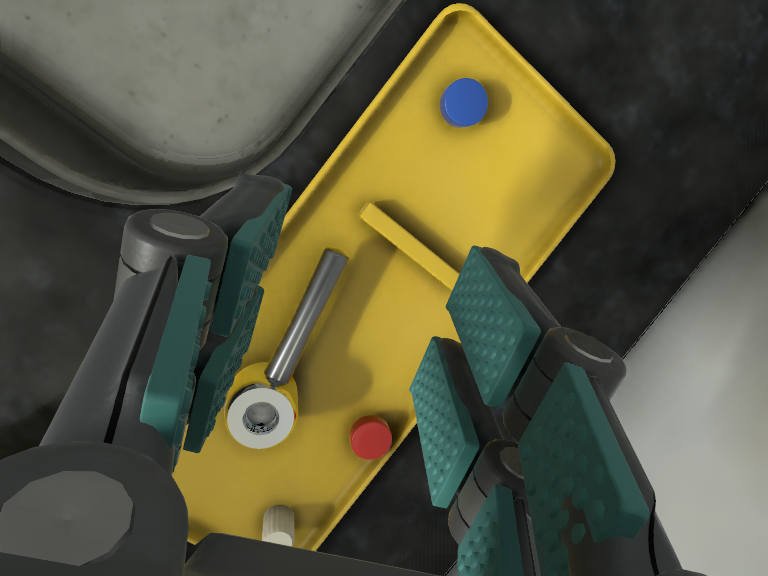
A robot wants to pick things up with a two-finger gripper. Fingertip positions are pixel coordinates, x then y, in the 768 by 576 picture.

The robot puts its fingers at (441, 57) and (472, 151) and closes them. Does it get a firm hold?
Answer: Yes

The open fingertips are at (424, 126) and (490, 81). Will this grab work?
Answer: Yes

